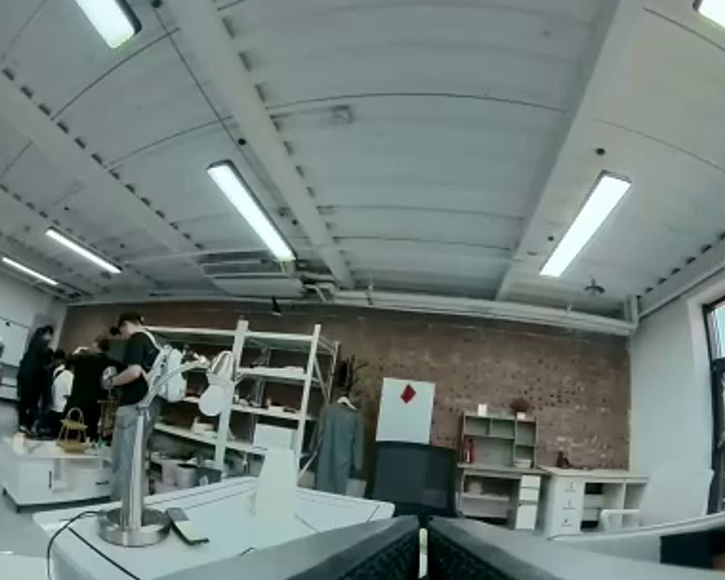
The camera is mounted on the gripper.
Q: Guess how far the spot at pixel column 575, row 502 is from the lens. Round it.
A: About 176 centimetres from the camera.
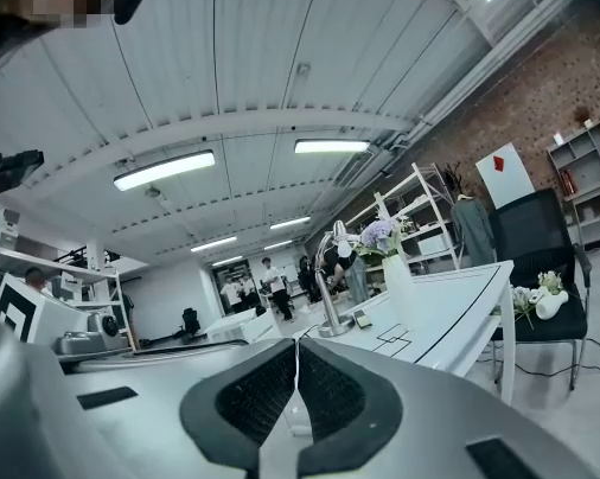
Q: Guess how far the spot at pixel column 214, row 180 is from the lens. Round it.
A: About 270 centimetres from the camera.
